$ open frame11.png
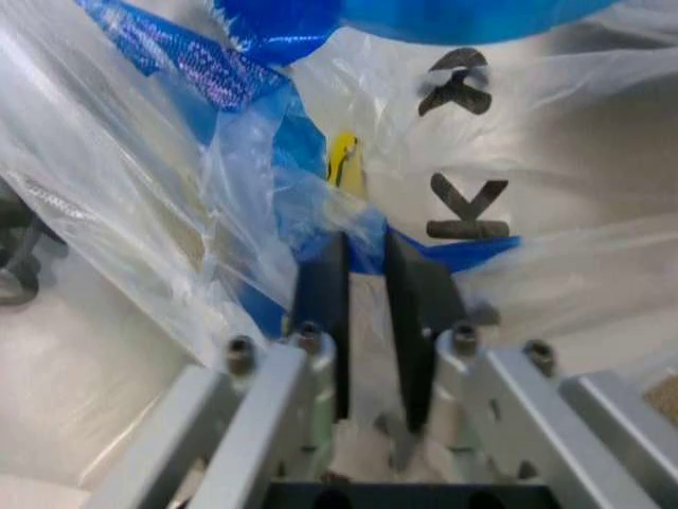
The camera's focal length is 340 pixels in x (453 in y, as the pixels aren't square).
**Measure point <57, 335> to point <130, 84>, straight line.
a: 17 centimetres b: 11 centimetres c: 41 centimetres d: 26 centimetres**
b

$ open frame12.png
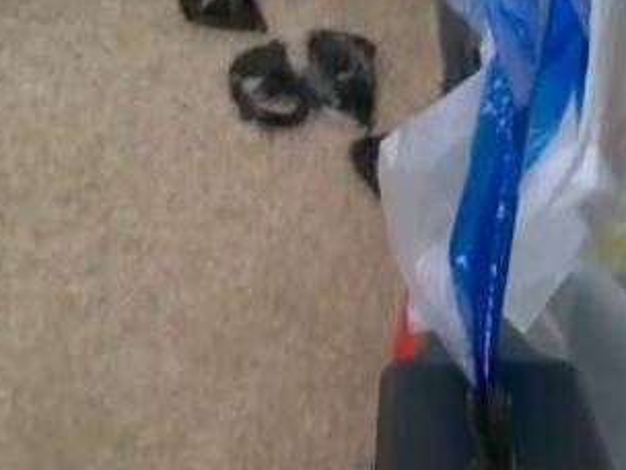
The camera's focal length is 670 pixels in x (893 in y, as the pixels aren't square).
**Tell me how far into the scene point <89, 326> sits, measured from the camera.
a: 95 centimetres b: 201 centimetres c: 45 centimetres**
c

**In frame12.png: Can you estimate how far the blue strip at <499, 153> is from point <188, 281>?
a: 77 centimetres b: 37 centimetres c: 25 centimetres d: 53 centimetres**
b

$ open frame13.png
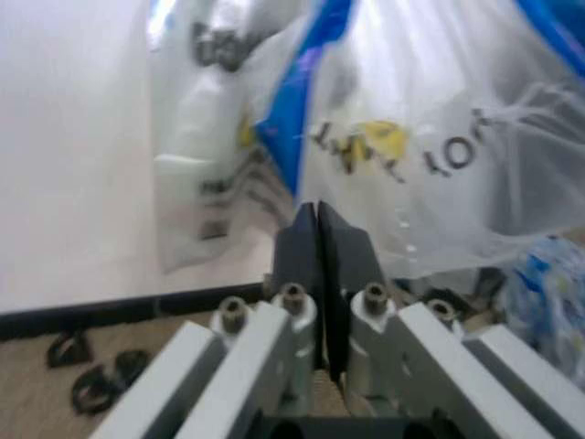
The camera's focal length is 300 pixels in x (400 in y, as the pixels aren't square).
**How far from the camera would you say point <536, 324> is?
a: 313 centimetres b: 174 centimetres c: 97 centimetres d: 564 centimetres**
c

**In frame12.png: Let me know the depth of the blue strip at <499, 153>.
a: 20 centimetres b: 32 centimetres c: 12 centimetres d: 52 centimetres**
c

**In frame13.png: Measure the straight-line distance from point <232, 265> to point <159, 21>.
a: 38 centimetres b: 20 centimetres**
a

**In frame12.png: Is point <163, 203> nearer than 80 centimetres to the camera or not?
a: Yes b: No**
a

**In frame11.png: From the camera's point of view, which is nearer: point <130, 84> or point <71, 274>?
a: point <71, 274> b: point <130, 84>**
b

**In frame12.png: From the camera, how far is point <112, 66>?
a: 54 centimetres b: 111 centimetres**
a

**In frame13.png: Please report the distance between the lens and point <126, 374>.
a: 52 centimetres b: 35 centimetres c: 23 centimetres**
a

